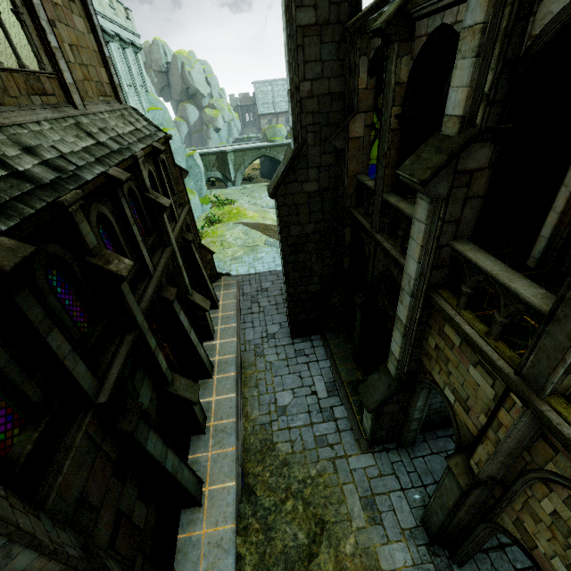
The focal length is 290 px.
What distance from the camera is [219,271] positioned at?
2084cm

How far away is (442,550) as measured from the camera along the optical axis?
7.89 metres

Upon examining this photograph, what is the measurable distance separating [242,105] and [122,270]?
235 ft

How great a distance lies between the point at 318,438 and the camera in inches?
420

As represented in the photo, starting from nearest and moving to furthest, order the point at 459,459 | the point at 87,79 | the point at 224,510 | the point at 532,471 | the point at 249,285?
1. the point at 532,471
2. the point at 459,459
3. the point at 224,510
4. the point at 87,79
5. the point at 249,285

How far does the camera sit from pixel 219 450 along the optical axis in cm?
1033

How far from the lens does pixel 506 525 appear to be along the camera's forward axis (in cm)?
541

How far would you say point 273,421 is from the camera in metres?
11.4

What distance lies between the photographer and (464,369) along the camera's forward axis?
5902 millimetres

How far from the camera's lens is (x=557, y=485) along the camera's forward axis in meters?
4.24

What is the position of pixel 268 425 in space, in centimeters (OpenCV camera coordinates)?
(-69, 551, 1126)

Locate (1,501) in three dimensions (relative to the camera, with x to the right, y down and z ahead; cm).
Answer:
(-350, 266, 351)

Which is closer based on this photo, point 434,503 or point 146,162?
point 434,503

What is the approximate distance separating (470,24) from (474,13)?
0.12 meters

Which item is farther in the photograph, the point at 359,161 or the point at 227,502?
the point at 359,161

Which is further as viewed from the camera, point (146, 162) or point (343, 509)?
point (146, 162)

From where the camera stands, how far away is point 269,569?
778 cm

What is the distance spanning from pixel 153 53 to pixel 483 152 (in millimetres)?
75796

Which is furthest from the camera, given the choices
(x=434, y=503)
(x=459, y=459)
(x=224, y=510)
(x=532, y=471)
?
(x=224, y=510)

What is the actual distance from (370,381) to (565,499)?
515 cm

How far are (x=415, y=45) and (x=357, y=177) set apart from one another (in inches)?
160

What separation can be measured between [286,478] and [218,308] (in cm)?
992

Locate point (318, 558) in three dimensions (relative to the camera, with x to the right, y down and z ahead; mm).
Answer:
(909, 7608, 7969)
